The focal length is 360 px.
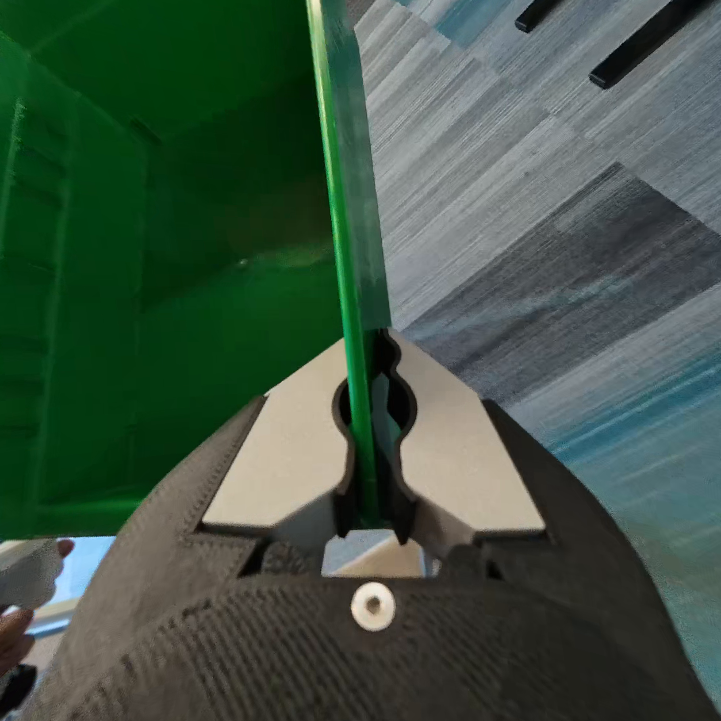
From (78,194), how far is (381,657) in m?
0.301

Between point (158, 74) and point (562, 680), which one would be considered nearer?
point (562, 680)

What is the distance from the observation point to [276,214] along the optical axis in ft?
0.757

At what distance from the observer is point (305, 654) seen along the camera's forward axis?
0.046 metres

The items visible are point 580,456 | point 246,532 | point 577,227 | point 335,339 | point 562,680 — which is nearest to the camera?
point 562,680

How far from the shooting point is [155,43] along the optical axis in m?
0.225

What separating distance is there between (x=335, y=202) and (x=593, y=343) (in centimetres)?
106.9

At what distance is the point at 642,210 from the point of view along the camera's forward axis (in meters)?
0.955

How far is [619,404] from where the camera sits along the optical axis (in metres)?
0.883

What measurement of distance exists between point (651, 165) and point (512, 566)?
134.5 cm

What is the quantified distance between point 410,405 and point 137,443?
21.2 centimetres

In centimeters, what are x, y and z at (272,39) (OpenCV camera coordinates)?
(-5.4, -19.9, 22.4)

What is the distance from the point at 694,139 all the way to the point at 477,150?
0.648 meters

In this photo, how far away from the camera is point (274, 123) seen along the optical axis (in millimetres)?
243

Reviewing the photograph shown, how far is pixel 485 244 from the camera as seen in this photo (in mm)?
1222

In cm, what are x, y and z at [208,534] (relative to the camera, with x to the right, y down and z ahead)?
(-2.7, 3.1, 6.4)

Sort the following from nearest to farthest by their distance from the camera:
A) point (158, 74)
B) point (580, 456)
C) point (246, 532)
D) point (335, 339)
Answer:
point (246, 532) → point (335, 339) → point (158, 74) → point (580, 456)

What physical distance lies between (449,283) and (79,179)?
1.161 m

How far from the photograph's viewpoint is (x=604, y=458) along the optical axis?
2.876 feet

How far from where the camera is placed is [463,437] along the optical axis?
82 millimetres

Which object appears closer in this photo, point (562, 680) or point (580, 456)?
point (562, 680)

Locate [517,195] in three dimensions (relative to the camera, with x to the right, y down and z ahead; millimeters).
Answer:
(541, -565, 1193)

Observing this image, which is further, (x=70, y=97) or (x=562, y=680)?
(x=70, y=97)
